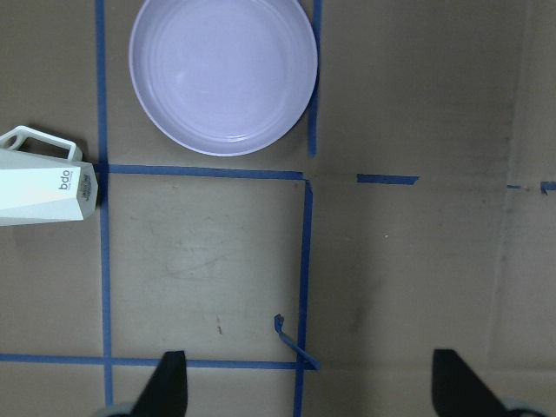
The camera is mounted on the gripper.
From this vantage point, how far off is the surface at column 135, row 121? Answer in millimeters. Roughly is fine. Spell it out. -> Four hundred sixty millimetres
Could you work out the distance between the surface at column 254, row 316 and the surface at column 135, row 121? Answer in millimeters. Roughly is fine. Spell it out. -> Two hundred seventy-three millimetres
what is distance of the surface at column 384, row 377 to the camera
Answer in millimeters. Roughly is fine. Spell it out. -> Five hundred sixteen millimetres
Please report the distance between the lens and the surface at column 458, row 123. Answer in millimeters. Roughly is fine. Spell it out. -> Four hundred seventy millimetres
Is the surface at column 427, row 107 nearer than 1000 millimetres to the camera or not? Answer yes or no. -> Yes
